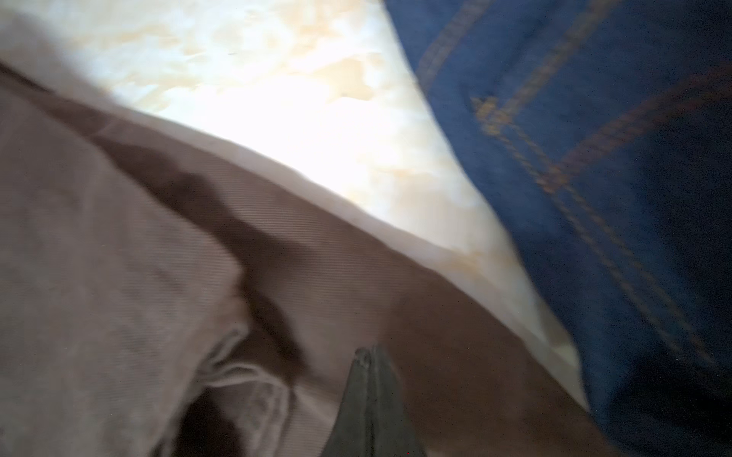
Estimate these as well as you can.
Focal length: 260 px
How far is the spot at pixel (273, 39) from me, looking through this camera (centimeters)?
The depth is 16.7 centimetres.
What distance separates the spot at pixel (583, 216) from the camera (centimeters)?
Its depth is about 9.6 centimetres.
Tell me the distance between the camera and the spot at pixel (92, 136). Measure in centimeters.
I'd estimate 14.6 centimetres.
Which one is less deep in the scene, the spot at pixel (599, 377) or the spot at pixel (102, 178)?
The spot at pixel (599, 377), it seems.
